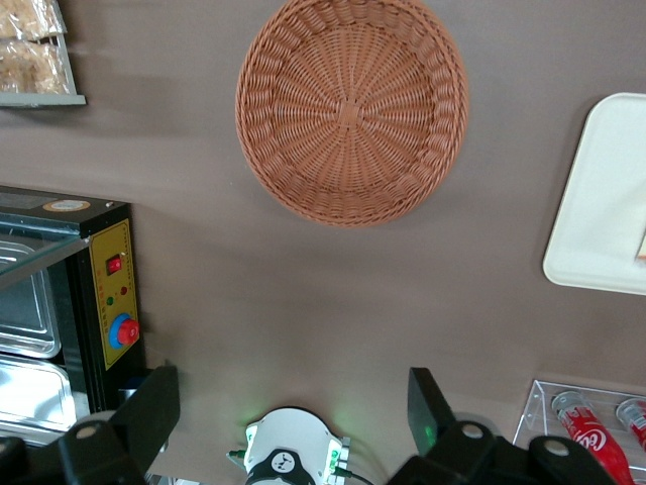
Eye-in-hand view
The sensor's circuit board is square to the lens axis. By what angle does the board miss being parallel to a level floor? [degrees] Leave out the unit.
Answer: 22
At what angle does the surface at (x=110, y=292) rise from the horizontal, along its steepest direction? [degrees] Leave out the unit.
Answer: 89
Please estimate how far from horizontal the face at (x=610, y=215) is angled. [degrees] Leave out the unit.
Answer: 1
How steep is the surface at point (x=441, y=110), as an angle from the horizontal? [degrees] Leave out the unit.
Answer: 54
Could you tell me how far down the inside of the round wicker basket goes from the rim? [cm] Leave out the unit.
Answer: 4.6
